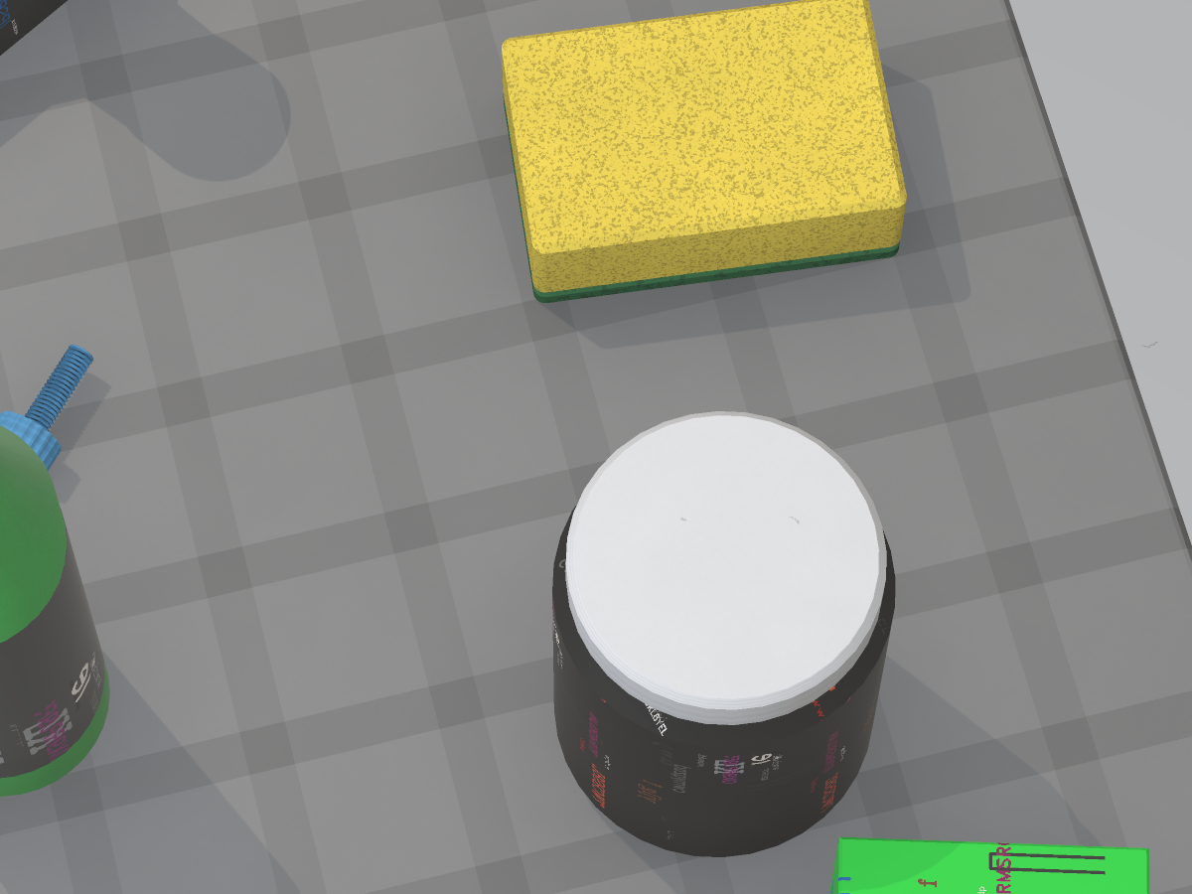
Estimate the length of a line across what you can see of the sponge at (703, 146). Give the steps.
Actual size ≈ 10.4 cm
Opposite edges: (514, 172), (892, 122)
Apparent size = √((892 − 514)² + (172 − 122)²) = 381 px
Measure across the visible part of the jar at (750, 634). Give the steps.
Actual size ≈ 8.3 cm
Opposite edges: (553, 634), (889, 634)
Apparent size = 889 − 553 = 336 px
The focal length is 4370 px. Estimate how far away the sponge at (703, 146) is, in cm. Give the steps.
Depth = focal length × actual size ÷ apparent size = 4370 × 10.4 ÷ 381 = 119.3 cm
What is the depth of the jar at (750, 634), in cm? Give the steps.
Depth = focal length × actual size ÷ apparent size = 4370 × 8.3 ÷ 336 = 107.9 cm
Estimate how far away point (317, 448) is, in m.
1.196
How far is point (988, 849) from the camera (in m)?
1.087
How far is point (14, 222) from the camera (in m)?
1.223
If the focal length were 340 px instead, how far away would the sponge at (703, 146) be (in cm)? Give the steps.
Depth = focal length × actual size ÷ apparent size = 340 × 10.4 ÷ 381 = 9.3 cm
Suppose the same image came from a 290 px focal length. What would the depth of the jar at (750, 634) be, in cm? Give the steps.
Depth = focal length × actual size ÷ apparent size = 290 × 8.3 ÷ 336 = 7.2 cm
